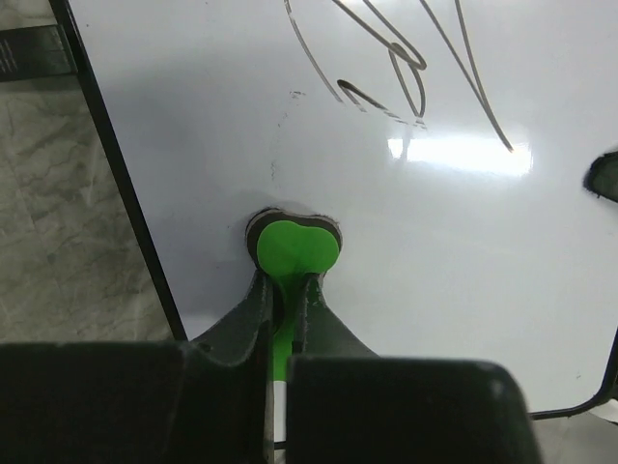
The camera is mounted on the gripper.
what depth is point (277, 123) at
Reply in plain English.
Point (277, 123) sits about 0.132 m away.

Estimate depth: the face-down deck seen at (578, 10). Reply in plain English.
I can't tell, because I don't see any face-down deck.

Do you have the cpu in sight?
Nope

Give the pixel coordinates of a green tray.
I can't tell, because I don't see any green tray.

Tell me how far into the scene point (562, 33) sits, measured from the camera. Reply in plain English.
Somewhere near 0.123 m.

